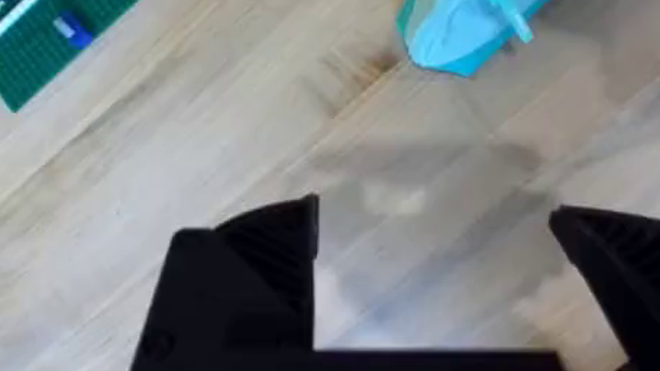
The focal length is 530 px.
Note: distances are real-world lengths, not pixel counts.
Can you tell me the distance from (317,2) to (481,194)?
0.209 m

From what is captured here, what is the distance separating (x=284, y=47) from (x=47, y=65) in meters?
0.221

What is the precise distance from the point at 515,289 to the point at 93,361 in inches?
14.33

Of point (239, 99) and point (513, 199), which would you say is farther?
point (239, 99)

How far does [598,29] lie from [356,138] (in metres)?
0.205

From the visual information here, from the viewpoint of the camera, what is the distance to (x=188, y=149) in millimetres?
455

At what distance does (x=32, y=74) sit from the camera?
0.474 m

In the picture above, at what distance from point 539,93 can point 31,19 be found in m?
0.450

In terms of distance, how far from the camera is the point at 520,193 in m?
0.418

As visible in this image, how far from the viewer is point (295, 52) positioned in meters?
0.443

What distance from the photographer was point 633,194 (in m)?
0.407

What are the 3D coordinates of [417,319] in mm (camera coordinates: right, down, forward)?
(70, 107, 428)

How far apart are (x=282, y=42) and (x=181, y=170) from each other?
0.461ft

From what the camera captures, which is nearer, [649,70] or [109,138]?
[649,70]

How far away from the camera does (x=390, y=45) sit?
1.416 ft

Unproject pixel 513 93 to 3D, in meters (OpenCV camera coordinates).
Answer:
(0.145, -0.073, 0.418)

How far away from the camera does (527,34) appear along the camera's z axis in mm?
353

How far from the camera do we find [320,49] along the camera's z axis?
440 millimetres

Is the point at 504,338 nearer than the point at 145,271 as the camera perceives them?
Yes

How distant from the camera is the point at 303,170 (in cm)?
44.1

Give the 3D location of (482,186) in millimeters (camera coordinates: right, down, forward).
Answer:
(121, 0, 422)
